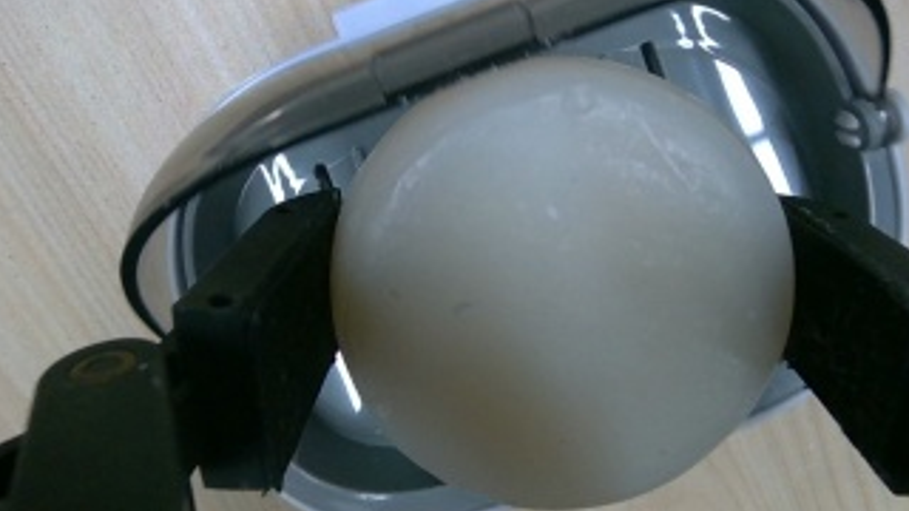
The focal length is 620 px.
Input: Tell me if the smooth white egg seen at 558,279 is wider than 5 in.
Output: no
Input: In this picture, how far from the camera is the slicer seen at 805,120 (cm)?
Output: 13.5 cm or so.
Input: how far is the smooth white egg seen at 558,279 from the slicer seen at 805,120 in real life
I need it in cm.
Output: Looks like 8.7 cm.
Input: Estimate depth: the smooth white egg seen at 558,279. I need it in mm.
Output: I'd say 78 mm.
